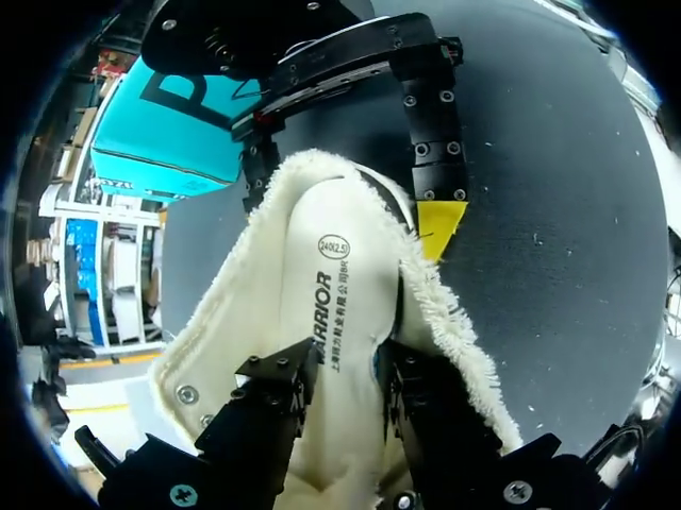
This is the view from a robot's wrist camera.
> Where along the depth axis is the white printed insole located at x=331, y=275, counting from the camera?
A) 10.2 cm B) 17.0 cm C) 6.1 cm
A
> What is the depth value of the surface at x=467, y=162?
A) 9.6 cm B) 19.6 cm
A
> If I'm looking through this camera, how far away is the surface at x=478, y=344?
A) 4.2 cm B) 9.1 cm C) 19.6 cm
B
